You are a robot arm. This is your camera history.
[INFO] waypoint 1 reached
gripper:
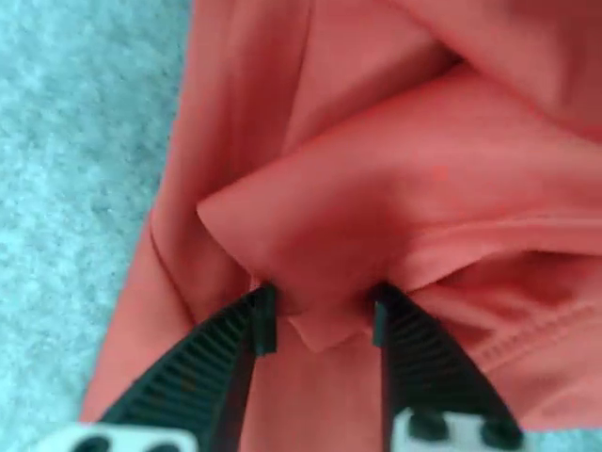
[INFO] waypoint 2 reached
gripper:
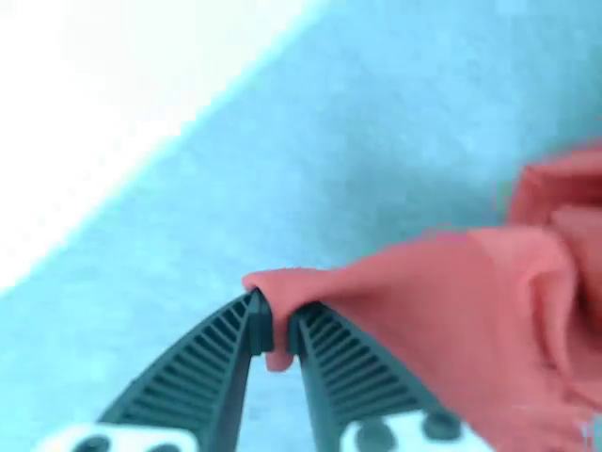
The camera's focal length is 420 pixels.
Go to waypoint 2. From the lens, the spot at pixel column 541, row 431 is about 203mm away.
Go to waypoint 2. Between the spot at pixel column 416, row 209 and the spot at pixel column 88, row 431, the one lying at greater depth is the spot at pixel column 416, row 209.
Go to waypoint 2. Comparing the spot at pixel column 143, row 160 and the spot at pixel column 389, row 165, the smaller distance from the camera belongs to the spot at pixel column 389, row 165.
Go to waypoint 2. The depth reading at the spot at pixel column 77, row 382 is 322mm.
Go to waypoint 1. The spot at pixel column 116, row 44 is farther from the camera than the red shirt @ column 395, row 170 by 27mm.
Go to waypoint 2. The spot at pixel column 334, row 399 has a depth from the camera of 89mm.
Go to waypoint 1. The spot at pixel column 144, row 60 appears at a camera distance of 128mm.
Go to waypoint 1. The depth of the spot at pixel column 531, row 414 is 120mm.
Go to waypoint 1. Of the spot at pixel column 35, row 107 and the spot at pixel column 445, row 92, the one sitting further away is the spot at pixel column 35, row 107.
